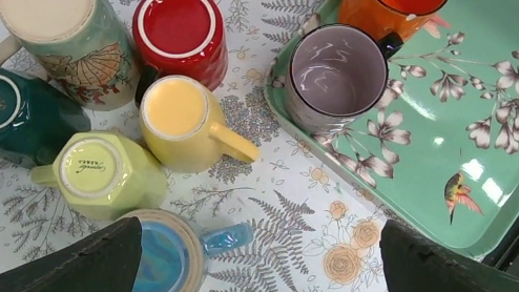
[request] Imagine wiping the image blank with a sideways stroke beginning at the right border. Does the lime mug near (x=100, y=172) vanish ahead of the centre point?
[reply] No.
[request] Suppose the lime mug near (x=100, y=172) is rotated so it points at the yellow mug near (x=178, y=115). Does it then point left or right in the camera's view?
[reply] Right.
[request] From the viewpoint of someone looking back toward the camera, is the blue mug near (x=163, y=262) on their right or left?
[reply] Right.
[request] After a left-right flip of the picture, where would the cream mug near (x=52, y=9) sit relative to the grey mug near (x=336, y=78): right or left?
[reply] Right.
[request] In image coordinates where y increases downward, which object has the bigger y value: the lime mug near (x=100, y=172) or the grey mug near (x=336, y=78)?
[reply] The lime mug.
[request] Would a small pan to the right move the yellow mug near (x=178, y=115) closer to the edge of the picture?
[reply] Yes.
